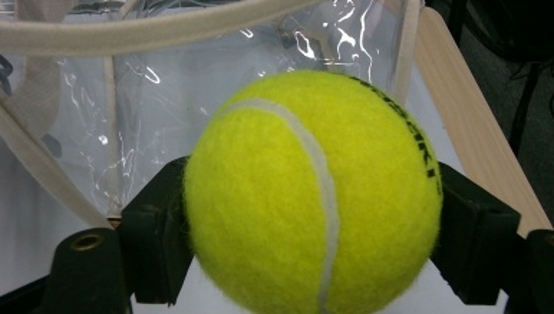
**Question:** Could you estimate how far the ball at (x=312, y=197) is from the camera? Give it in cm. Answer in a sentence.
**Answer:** The camera is separated from the ball at (x=312, y=197) by 6.2 centimetres.

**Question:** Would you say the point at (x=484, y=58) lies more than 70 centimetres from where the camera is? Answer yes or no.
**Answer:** yes

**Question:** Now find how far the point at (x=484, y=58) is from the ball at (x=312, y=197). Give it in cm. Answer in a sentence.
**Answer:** distance from the ball at (x=312, y=197) to the point at (x=484, y=58) is roughly 158.7 centimetres

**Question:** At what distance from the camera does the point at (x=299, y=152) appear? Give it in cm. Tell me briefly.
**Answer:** The camera depth at the point at (x=299, y=152) is 6.4 centimetres.

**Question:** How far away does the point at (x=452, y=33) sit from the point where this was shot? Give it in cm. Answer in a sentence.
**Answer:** The camera is separated from the point at (x=452, y=33) by 121.9 centimetres.

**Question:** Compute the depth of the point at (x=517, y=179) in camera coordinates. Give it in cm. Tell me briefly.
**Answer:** The point at (x=517, y=179) is at a depth of 36.7 centimetres.

